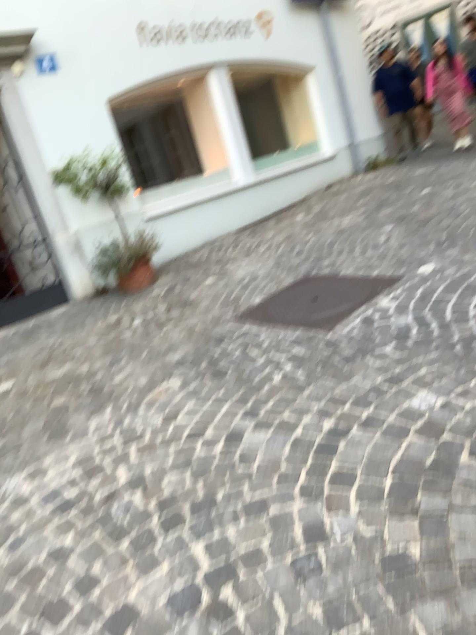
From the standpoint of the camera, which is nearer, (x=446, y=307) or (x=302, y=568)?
(x=302, y=568)

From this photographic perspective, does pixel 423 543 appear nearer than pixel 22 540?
Yes

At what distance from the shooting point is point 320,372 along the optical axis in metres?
2.62

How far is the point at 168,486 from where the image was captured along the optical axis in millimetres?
2057

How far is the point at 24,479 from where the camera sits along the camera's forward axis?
7.78ft

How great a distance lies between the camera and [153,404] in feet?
9.08

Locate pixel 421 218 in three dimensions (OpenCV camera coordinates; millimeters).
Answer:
(1626, -812, 4711)

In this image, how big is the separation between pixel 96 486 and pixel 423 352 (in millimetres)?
1565

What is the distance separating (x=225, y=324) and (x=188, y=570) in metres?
2.11

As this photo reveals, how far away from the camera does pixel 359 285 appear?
3.58 m

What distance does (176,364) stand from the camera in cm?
320

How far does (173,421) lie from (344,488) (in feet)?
3.26

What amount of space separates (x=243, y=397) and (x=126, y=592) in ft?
3.72

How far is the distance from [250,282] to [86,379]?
1.65 metres

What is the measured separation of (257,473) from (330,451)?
283 mm

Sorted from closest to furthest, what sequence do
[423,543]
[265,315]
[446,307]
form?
[423,543] → [446,307] → [265,315]

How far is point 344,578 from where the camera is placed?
147 centimetres

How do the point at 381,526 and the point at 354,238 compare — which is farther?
the point at 354,238

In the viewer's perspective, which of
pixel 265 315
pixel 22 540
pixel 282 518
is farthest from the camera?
pixel 265 315

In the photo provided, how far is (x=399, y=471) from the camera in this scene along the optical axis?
181 cm

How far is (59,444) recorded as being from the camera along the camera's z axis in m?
2.60

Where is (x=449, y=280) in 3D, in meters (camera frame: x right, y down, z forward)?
(1.27, -0.18, 3.19)

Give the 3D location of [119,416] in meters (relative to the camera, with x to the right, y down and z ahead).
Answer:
(-0.60, 0.54, 2.72)
